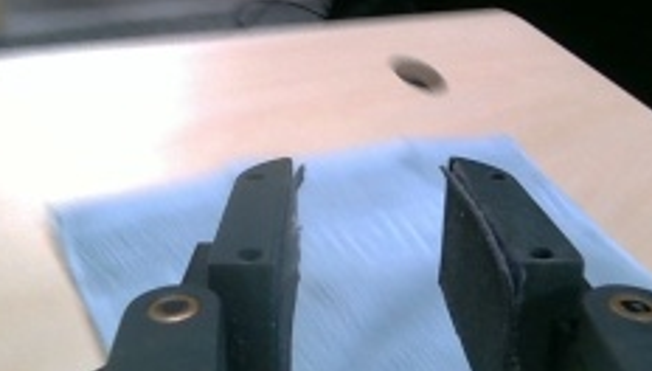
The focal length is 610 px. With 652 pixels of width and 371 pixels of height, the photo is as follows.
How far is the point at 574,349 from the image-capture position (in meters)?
0.074

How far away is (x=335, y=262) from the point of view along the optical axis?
34.8 centimetres

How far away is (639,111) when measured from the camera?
25.29 inches

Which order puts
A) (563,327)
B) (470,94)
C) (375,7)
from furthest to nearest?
1. (375,7)
2. (470,94)
3. (563,327)

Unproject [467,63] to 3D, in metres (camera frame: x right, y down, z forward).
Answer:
(0.137, -0.119, 0.593)

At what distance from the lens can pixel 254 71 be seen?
1.523 ft

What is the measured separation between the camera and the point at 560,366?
0.255 feet

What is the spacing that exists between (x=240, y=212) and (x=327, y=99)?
388 mm

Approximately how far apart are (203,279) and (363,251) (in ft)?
0.934

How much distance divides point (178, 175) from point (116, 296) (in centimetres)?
9.3

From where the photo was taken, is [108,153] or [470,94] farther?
[470,94]

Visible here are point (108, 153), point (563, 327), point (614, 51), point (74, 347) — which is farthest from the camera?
point (614, 51)

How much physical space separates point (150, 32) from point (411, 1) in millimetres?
702

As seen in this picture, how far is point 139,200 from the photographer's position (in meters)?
0.335

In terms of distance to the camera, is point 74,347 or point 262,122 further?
point 262,122

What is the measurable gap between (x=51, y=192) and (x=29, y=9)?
4.670 feet

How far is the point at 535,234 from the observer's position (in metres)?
0.081

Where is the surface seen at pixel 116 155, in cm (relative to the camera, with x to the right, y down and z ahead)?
(-12.3, -1.7, 35.5)

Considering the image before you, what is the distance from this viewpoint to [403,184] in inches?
16.63

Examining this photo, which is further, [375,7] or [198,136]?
[375,7]

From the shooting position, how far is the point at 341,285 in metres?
0.338

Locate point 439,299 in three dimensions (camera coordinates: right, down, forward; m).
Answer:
(0.065, 0.065, 0.354)

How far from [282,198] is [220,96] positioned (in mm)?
352
